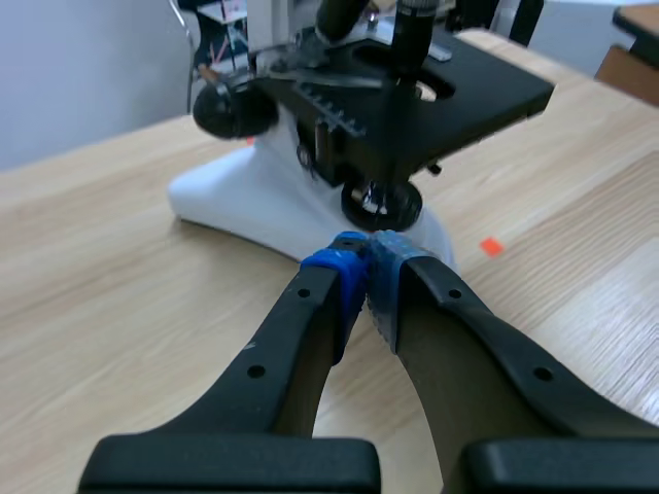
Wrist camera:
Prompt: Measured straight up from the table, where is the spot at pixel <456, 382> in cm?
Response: 21.5 cm

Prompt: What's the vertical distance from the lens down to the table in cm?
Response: 29.6 cm

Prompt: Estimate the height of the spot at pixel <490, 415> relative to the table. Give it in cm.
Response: 22.2 cm

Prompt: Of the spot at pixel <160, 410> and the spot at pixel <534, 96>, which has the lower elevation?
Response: the spot at pixel <160, 410>

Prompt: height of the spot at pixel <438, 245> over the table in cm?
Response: 5.9 cm

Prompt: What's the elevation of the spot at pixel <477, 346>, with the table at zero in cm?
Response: 22.8 cm

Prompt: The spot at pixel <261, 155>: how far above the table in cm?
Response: 7.5 cm

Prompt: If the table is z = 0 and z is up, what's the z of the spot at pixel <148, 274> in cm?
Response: 0.0 cm

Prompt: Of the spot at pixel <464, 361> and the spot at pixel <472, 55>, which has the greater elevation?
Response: the spot at pixel <464, 361>

